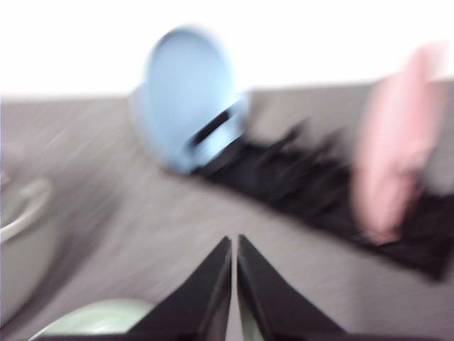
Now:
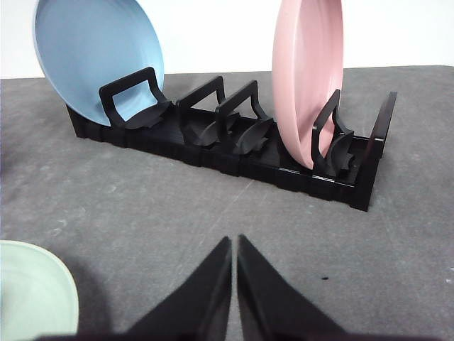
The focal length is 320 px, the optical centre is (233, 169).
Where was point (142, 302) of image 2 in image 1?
out of view
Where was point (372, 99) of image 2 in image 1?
out of view
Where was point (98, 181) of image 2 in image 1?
[187, 225]
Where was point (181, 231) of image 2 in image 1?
hidden
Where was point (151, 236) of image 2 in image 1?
hidden
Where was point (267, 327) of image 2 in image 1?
on the gripper
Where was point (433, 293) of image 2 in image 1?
out of view
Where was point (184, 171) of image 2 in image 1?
[259, 220]
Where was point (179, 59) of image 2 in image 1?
[250, 79]
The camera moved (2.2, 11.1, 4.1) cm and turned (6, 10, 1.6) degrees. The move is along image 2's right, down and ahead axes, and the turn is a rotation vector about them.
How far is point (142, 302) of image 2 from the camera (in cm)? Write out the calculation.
Same point in image 1: out of view, so can't triangulate
Depth ≈ 23.9 cm
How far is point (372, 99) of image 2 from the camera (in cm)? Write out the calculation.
Same point in image 1: out of view, so can't triangulate
Depth ≈ 53.8 cm
